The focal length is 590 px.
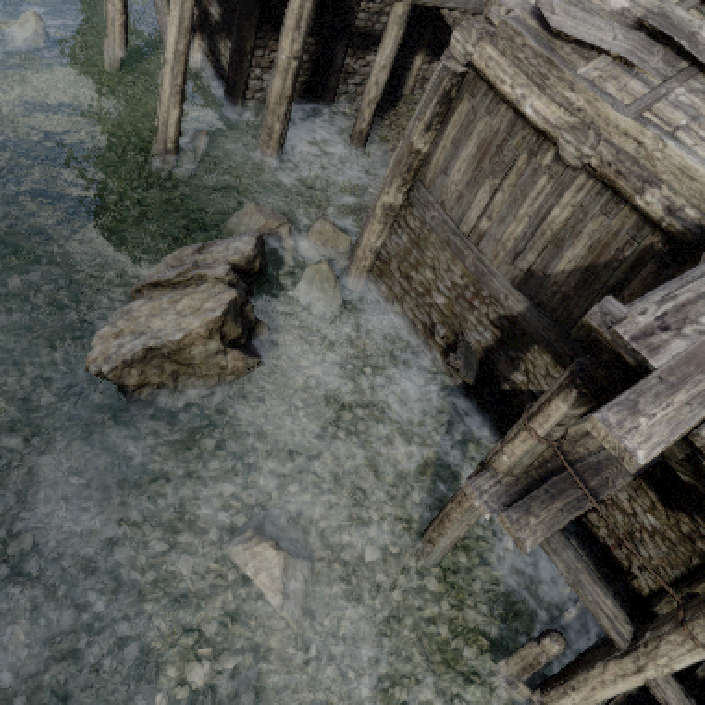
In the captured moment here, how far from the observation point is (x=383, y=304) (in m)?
11.7

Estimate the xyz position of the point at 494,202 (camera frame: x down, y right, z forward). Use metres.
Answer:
(-2.27, 2.16, 8.63)

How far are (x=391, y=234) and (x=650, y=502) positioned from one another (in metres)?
6.17

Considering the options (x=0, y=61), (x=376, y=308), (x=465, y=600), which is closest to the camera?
(x=465, y=600)

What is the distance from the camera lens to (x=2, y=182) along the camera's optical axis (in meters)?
12.1

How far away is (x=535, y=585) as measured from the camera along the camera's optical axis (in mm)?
8692

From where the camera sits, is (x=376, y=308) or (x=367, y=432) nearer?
(x=367, y=432)

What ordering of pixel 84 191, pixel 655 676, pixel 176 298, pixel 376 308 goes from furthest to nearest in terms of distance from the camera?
1. pixel 84 191
2. pixel 376 308
3. pixel 176 298
4. pixel 655 676

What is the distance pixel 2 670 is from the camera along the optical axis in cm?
705

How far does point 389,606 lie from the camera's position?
8259mm

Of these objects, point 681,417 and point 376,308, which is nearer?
point 681,417

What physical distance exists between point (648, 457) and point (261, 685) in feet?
18.5

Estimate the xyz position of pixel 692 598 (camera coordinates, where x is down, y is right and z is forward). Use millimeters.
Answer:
(2211, 3093, 5252)

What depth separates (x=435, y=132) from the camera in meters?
9.23

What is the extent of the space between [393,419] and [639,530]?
161 inches

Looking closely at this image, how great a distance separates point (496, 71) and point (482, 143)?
104 centimetres

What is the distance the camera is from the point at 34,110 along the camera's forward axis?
1381 centimetres

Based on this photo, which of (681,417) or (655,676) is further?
(655,676)

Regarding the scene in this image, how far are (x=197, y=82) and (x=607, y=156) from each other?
41.2ft

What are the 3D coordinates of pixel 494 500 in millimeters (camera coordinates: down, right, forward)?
(1619, 1601, 6536)

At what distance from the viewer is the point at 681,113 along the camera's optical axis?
21.5ft

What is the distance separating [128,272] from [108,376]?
3.44 meters

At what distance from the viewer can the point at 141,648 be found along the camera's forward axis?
7476mm
